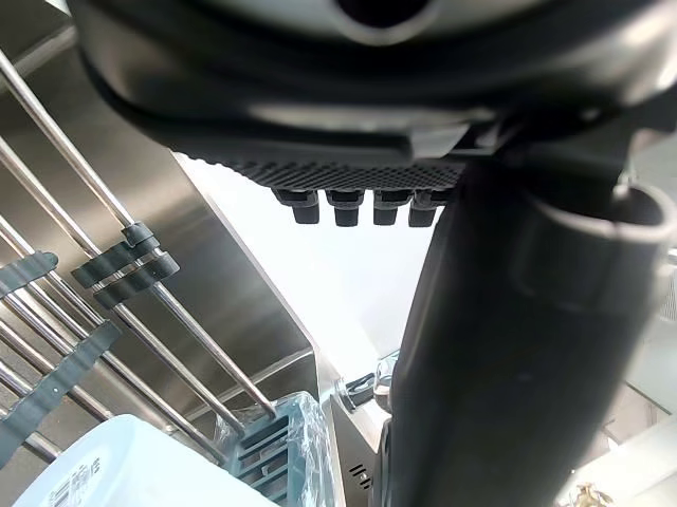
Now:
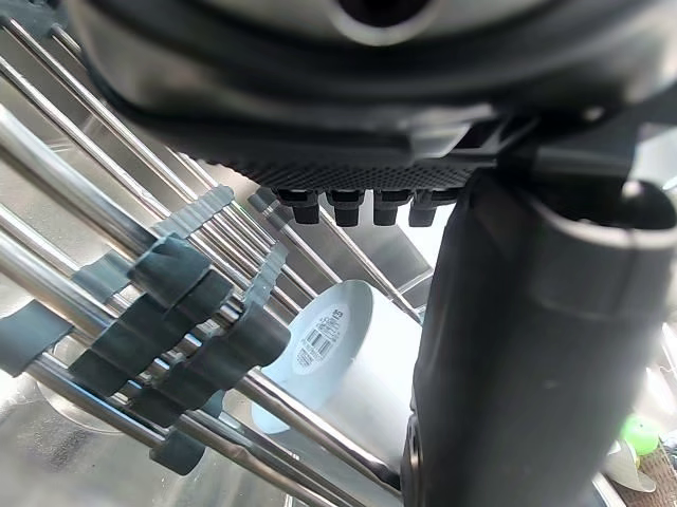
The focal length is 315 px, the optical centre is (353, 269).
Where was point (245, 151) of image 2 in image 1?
on the gripper
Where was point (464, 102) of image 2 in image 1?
on the gripper
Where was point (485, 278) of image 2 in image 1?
on the gripper
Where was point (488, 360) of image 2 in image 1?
on the gripper
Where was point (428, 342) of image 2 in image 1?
on the gripper
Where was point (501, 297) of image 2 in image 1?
on the gripper
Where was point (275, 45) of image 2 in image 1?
on the gripper
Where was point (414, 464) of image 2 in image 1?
on the gripper
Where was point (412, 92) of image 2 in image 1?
on the gripper
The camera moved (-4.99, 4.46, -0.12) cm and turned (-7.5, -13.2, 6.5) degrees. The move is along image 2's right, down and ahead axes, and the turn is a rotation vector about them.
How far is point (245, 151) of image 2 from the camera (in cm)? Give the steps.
Same point in image 1: it moves with the camera, so can't triangulate
Depth: about 5.3 cm
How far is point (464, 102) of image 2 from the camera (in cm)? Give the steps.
Same point in image 1: it moves with the camera, so can't triangulate
Depth: about 4.3 cm
